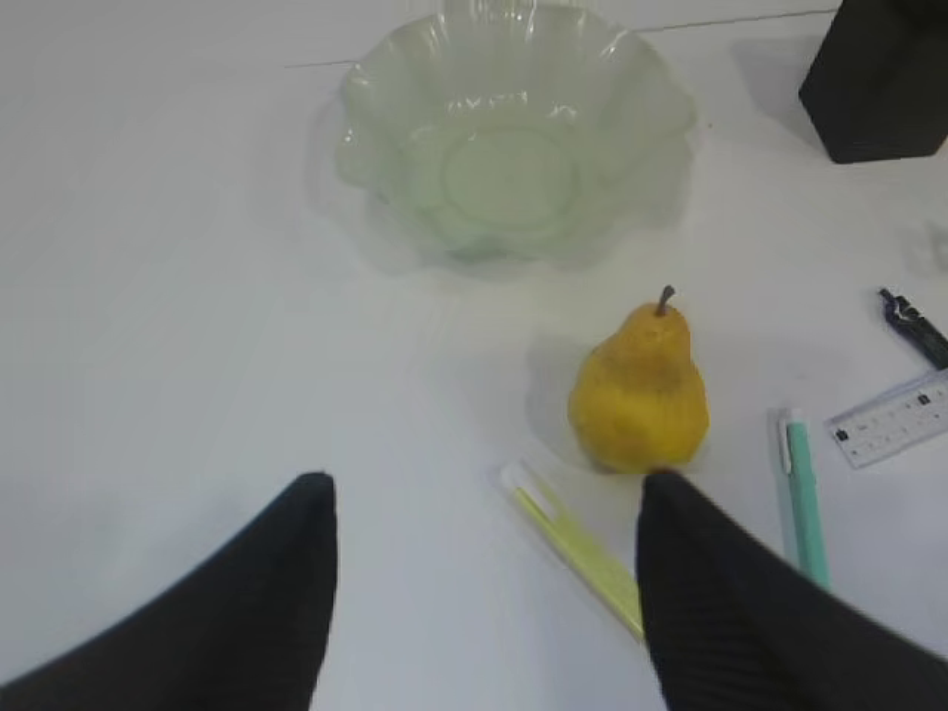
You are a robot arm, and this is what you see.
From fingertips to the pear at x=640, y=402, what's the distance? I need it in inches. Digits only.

8.9

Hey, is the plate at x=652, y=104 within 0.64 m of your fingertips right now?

Yes.

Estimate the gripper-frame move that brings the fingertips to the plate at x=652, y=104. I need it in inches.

4.2 right / 1.6 up / 15.1 forward

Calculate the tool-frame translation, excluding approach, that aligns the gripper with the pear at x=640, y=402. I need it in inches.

2.9 right / 3.0 down

